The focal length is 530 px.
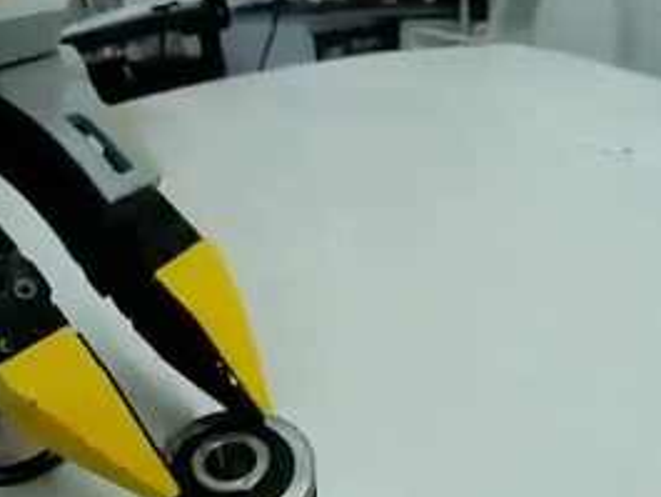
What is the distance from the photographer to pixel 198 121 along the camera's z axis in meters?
0.477

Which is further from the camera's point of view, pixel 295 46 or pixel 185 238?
pixel 295 46

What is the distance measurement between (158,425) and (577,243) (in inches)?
8.69

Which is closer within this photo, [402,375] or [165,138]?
[402,375]

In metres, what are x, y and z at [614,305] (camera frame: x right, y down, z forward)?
(0.128, 0.023, 0.210)

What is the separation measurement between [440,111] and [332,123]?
0.110 metres

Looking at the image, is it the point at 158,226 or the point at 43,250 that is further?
the point at 43,250

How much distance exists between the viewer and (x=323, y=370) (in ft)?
0.586

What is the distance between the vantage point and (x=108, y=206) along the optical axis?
125 mm

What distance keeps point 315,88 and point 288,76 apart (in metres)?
0.093

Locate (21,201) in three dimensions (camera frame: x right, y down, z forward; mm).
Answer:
(-218, -37, 329)

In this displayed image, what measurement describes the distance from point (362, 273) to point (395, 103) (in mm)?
323

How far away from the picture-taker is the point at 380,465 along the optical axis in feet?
0.468

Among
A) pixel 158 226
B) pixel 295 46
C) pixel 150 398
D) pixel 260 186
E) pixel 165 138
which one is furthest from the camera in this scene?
pixel 295 46

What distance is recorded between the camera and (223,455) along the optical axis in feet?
0.403

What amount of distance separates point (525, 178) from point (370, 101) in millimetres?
227

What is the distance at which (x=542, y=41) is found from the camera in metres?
2.024

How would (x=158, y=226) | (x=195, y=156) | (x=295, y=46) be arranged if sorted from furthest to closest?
(x=295, y=46), (x=195, y=156), (x=158, y=226)

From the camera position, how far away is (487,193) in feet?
1.023

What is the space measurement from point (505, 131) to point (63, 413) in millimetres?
417

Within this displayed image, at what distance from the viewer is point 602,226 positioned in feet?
0.908

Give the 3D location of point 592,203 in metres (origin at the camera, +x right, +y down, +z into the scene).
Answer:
(0.166, -0.030, 0.304)

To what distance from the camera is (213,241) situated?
0.862 feet
